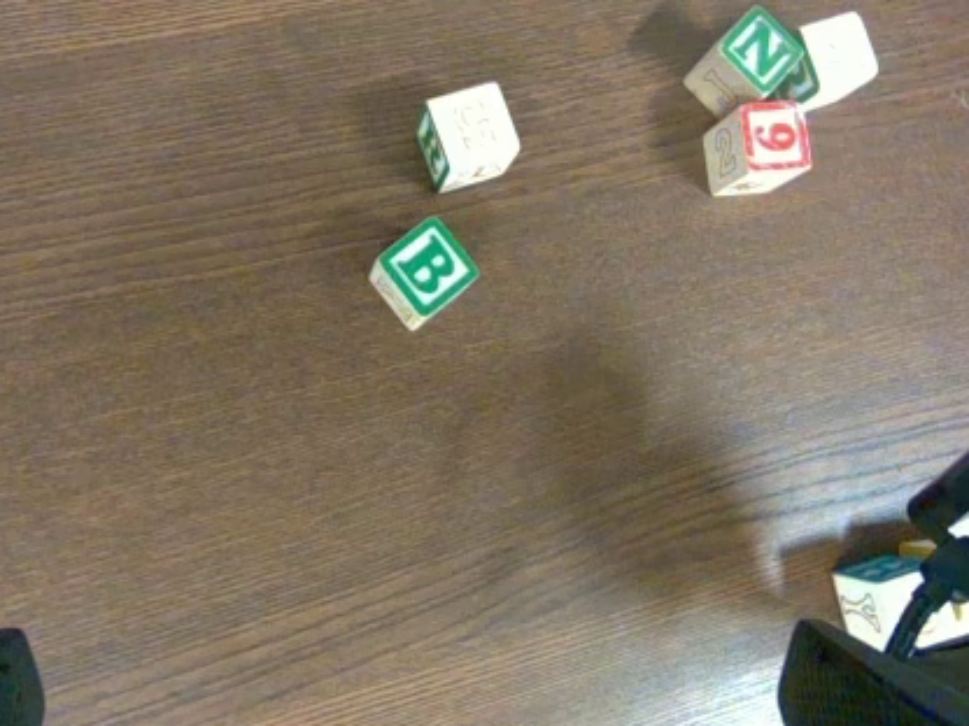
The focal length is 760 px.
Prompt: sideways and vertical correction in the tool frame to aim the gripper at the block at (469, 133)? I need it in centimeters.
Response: Right by 2.1 centimeters / up by 3.5 centimeters

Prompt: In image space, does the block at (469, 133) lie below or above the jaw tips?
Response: Above

